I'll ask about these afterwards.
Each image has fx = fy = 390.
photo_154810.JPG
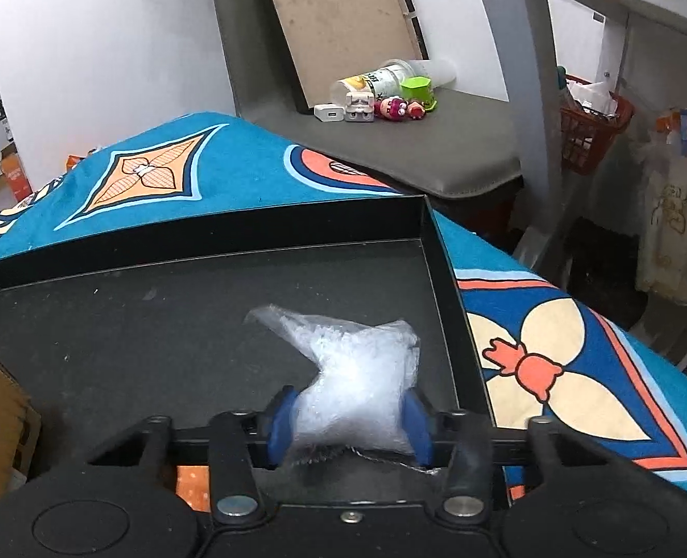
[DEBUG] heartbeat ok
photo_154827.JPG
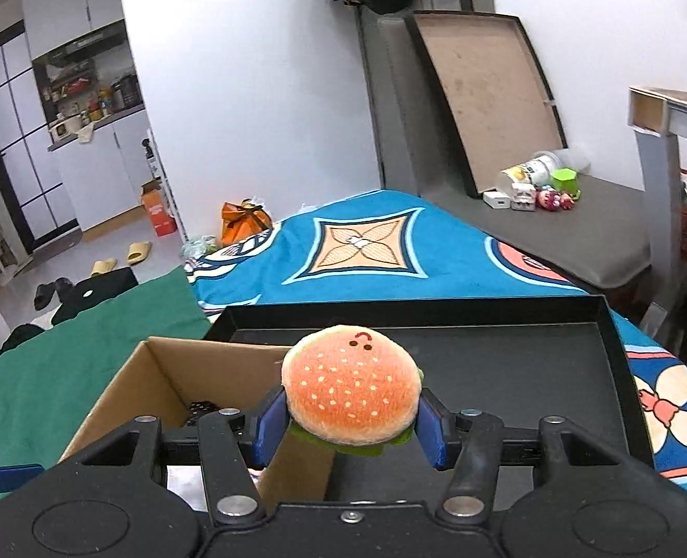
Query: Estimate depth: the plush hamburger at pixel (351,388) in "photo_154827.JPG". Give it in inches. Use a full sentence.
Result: The distance from the camera to the plush hamburger at pixel (351,388) in "photo_154827.JPG" is 4.6 inches.
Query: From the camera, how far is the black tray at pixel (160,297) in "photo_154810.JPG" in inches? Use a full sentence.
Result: The range from the camera to the black tray at pixel (160,297) in "photo_154810.JPG" is 8.9 inches.
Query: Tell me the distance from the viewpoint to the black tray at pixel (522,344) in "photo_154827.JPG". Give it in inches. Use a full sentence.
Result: From the lens, the black tray at pixel (522,344) in "photo_154827.JPG" is about 12.4 inches away.
